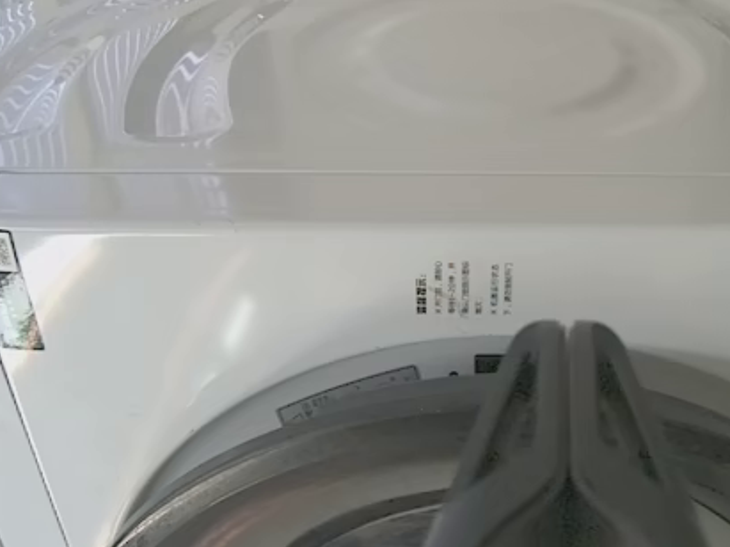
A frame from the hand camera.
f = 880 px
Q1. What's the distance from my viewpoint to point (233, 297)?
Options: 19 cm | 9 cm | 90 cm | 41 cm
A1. 41 cm

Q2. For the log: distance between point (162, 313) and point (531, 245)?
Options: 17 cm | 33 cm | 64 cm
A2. 17 cm

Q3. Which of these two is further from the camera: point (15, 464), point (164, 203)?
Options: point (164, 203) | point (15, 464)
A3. point (15, 464)

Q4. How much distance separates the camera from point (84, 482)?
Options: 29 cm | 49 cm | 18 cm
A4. 49 cm

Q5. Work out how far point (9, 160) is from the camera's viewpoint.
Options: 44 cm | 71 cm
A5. 44 cm

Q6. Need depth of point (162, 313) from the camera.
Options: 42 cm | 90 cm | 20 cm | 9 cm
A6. 42 cm

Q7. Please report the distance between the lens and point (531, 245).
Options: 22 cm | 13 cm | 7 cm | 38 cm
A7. 38 cm

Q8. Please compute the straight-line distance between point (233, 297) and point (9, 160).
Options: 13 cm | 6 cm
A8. 13 cm

